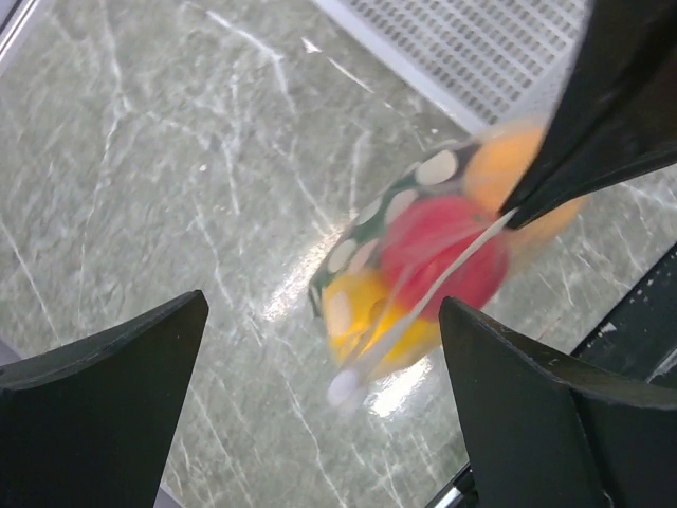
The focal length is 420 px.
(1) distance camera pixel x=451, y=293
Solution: 242 millimetres
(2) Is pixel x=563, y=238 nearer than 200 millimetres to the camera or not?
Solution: No
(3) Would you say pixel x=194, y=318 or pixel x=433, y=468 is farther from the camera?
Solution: Pixel x=433, y=468
